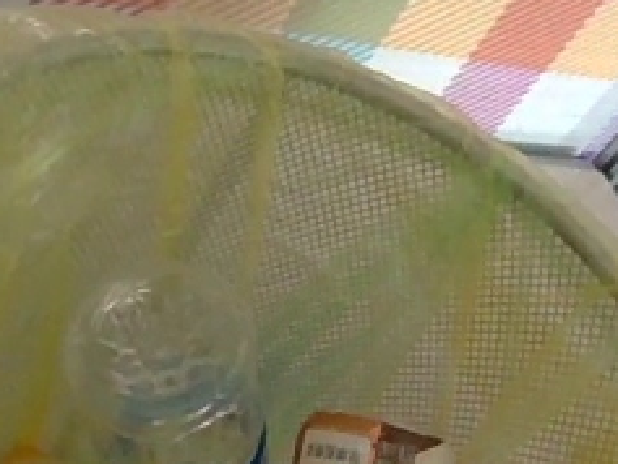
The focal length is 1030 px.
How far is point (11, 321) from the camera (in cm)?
36.5
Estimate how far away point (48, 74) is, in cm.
28.0
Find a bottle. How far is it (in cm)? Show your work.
Location: (160, 358)
Endpoints: (95, 430), (257, 389)
Apparent size = √((257 - 95)² + (430 - 389)²) = 167 px
Physical size ≈ 6.1 cm
Distance = focal length · physical size / apparent size = 1030 · 6.1 / 167 = 37.6 cm
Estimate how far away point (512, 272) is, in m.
0.35
